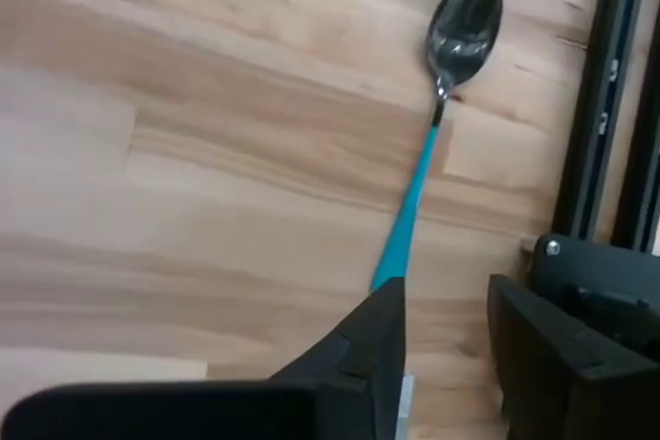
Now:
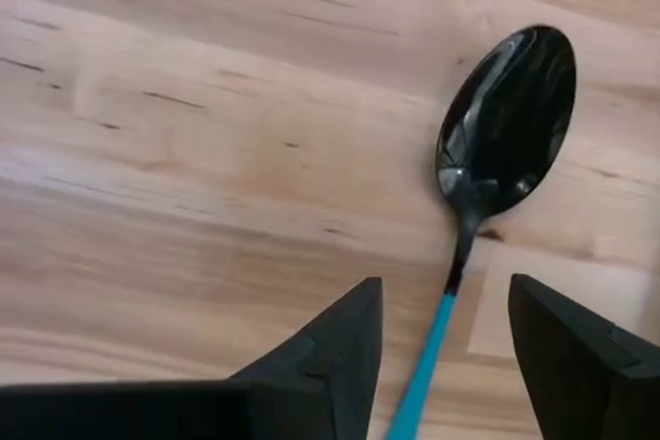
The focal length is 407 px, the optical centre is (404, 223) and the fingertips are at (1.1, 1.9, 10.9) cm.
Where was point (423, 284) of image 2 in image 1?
[416, 124]
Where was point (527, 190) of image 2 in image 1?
[478, 64]
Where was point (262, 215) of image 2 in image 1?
[321, 72]
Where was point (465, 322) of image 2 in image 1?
[443, 153]
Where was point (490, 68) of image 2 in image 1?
out of view
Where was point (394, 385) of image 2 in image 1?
[397, 191]
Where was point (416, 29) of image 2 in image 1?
out of view
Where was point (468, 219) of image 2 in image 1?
[445, 80]
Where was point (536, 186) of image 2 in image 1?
[483, 63]
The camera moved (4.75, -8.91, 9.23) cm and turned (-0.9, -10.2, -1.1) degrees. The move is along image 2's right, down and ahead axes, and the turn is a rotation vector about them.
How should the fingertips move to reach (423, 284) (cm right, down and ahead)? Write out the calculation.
In image 1: (416, 124)
Lens distortion: small
With the camera's turn undone = (416, 124) rotated by (0.9, 10.2, 1.1) degrees = (492, 116)
Disparity in y = 116 − 284 = -168 px
Pixels from centre = 116 − 223 = -107 px
Depth = (focal length × move down − pixels from centre × move ahead) ÷ disparity = (407 × (-8.91) − (-107) × 9.23) ÷ (-168) = (-3626.37 − (-987.61)) ÷ (-168) = -2638.76 ÷ (-168) = 15.7 cm
Right of the camera = (x − centre x) × depth ÷ focal length = (423 − 404) × 15.7 ÷ 407 = 0.7 cm
Down from the camera = (y − centre y) × depth ÷ focal length = (284 − 223) × 15.7 ÷ 407 = 2.4 cm
Offset = (right, down, depth) − fingertips = (0.7, 2.4, 15.7) − (1.1, 1.9, 10.9) = (-0.4, 0.5, 4.8) cm
Between the fingers? no
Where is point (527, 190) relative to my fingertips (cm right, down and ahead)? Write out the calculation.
In image 1: (478, 64)
Lens distortion: small
With the camera's turn undone = (478, 64) rotated by (0.9, 10.2, 1.1) degrees = (560, 50)
Disparity in y = 50 − 190 = -140 px
Pixels from centre = 50 − 223 = -173 px
Depth = (focal length × move down − pixels from centre × move ahead) ÷ disparity = (407 × (-8.91) − (-173) × 9.23) ÷ (-140) = (-3626.37 − (-1596.79)) ÷ (-140) = -2029.58 ÷ (-140) = 14.5 cm
Right of the camera = (x − centre x) × depth ÷ focal length = (527 − 404) × 14.5 ÷ 407 = 4.4 cm
Down from the camera = (y − centre y) × depth ÷ focal length = (190 − 223) × 14.5 ÷ 407 = -1.2 cm
Offset = (right, down, depth) − fingertips = (4.4, -1.2, 14.5) − (1.1, 1.9, 10.9) = (3.3, -3.1, 3.6) cm
Between the fingers? no
